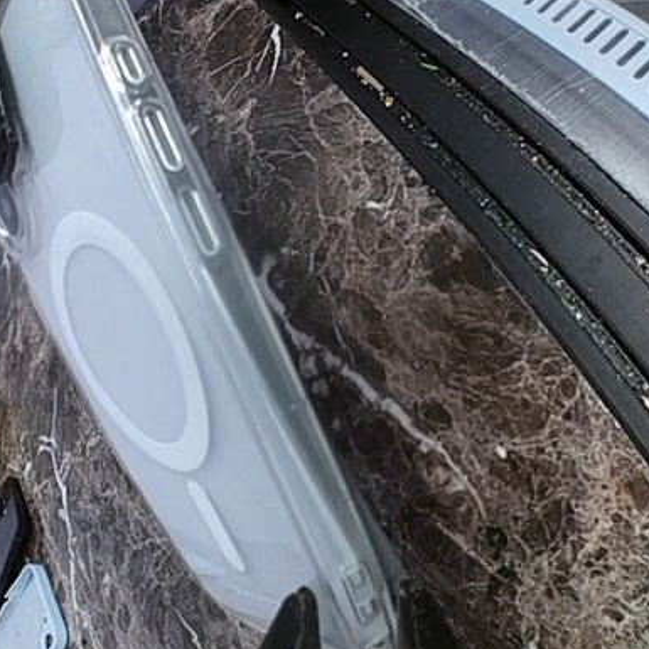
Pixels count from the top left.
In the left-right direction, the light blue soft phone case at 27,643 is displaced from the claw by 10.0 in to the left.
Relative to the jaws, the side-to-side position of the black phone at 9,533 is 10.6 in to the left.
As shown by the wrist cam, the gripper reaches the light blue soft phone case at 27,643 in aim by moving down.
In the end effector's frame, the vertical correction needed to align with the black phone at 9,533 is 9.1 in down.
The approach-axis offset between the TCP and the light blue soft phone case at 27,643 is 6.0 in.
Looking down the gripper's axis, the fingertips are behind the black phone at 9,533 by 8.3 in.
